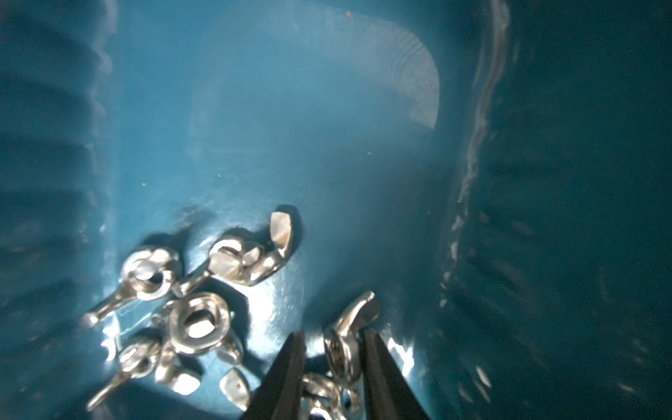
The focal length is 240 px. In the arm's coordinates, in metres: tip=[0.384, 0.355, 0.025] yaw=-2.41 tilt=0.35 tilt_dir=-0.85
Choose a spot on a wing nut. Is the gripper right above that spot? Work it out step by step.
Wing nut: at (345, 345)
Going straight down, the gripper lands at: (334, 344)
Gap right in the image ~ 0.004 m
Gap up in the image ~ 0.004 m
Image right, in the arm's axes = (cos(yaw), sin(yaw)) = (cos(-2.41), sin(-2.41)) = (-0.744, -0.668)
Image up, in the arm's axes = (-sin(yaw), cos(yaw)) = (0.668, -0.744)
Move = gap right * image right + gap up * image up = 0.004 * (-0.744, -0.668) + 0.004 * (0.668, -0.744) = (0.000, -0.006) m
Target = tip + move = (0.384, 0.355) + (0.000, -0.006) = (0.384, 0.349) m
Distance to move = sqrt(0.000**2 + (-0.006)**2) = 0.006 m
Lined up (within 0.02 m)? 0.006 < 0.02, so yes
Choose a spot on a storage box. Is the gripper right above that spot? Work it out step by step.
Storage box: at (291, 127)
Going straight down, the gripper lands at: (334, 344)
Gap right in the image ~ -0.017 m
Gap up in the image ~ 0.080 m
Image right, in the arm's axes = (cos(yaw), sin(yaw)) = (cos(-2.41), sin(-2.41)) = (-0.744, -0.668)
Image up, in the arm's axes = (-sin(yaw), cos(yaw)) = (0.668, -0.744)
Move = gap right * image right + gap up * image up = -0.017 * (-0.744, -0.668) + 0.080 * (0.668, -0.744) = (0.066, -0.048) m
Target = tip + move = (0.384, 0.355) + (0.066, -0.048) = (0.450, 0.307) m
Distance to move = sqrt(0.066**2 + (-0.048)**2) = 0.082 m
Lined up (within 0.02 m)? 0.082 >= 0.02, so no
